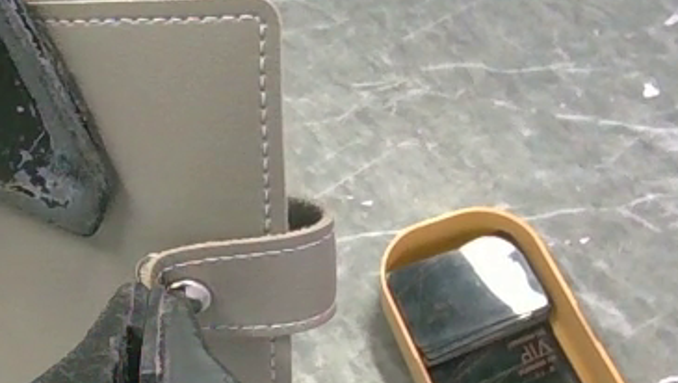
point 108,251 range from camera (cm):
15.1
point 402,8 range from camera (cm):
68.6
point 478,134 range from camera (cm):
62.1
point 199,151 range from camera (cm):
14.2
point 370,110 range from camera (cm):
63.6
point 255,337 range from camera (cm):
15.2
